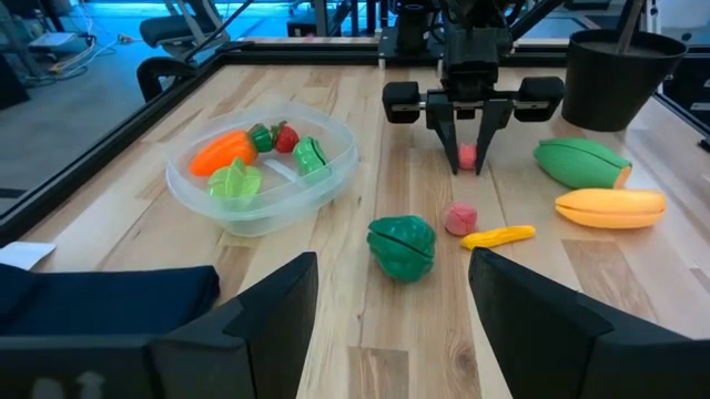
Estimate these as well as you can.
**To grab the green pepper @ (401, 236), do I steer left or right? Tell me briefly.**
Going by the photo, right.

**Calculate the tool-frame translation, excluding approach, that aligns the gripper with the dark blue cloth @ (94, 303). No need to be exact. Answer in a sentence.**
The offset is 198 millimetres left and 98 millimetres down.

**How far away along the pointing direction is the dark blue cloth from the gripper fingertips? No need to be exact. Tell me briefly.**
Roughly 117 millimetres.

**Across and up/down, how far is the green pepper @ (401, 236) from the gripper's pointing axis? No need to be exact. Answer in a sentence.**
The in-plane displacement from the gripper axis to the green pepper @ (401, 236) amounts to 20 millimetres right and 57 millimetres down.

